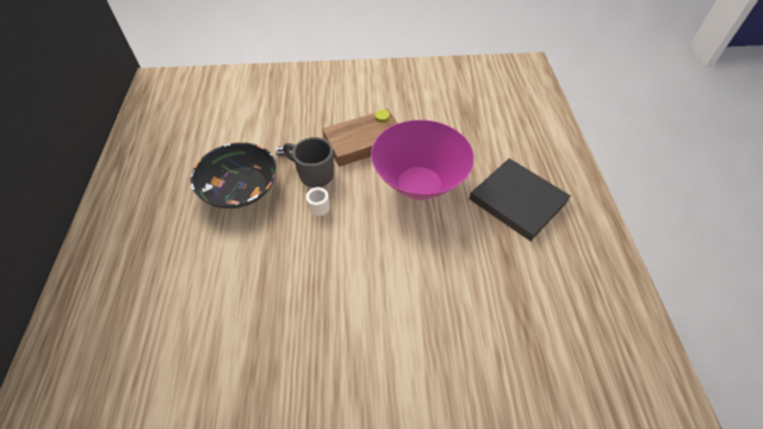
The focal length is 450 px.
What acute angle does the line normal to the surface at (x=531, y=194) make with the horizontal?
90°.
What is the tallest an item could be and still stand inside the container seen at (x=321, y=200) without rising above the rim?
1 inch.
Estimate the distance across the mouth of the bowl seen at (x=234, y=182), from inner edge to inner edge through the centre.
6 inches.
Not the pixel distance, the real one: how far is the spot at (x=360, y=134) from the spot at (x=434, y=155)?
6 inches.
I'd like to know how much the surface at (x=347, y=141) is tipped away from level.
0°.
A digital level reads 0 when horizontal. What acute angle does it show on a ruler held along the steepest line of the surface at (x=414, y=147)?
56°.
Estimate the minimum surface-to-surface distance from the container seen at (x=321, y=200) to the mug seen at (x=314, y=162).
1 inch.
